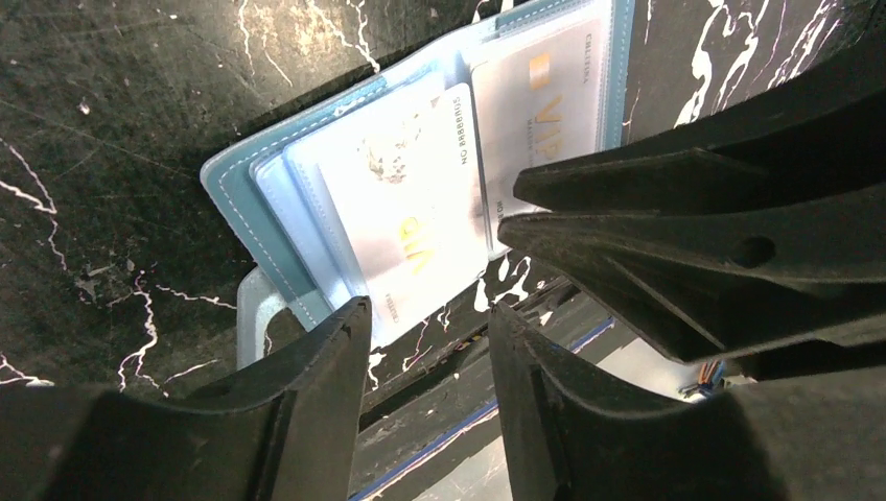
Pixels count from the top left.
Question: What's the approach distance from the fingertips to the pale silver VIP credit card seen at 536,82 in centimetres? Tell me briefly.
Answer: Roughly 6.6 centimetres ahead of the tips.

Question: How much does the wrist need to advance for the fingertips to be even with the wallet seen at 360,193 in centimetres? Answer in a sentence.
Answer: The wallet is 2.1 centimetres ahead.

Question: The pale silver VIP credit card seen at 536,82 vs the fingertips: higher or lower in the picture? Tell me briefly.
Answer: The pale silver VIP credit card seen at 536,82 is higher in the picture.

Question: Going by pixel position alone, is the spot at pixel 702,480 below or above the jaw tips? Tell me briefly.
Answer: In the image, the spot at pixel 702,480 is below the jaw tips.

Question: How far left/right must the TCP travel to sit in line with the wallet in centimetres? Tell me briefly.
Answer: Roughly 2.0 centimetres to the left for the wallet.

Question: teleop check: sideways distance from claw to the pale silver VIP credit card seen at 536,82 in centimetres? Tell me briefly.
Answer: Just about 3.8 centimetres to the right.

